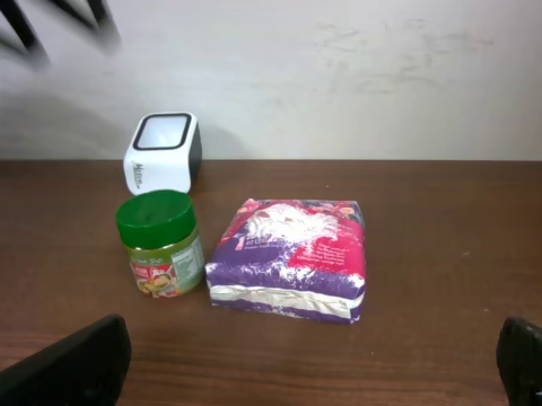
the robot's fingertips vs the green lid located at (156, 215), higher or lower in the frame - Lower.
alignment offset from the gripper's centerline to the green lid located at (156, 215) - Left by 13.2 cm, then down by 7.0 cm.
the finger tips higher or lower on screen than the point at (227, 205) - Lower.
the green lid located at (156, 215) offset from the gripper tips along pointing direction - 20.6 cm.
